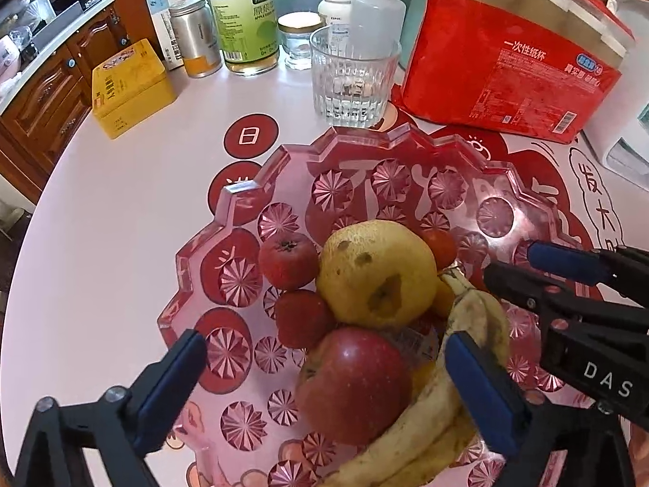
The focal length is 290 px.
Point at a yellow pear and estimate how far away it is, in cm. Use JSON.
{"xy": [372, 272], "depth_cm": 14.9}
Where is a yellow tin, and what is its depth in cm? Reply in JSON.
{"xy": [132, 89], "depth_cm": 25.0}
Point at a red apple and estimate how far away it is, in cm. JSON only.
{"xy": [353, 391], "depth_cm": 12.2}
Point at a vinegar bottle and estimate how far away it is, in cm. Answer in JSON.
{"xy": [246, 10], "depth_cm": 22.6}
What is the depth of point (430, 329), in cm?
19.6
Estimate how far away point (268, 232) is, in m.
0.179
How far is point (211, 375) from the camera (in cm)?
13.9
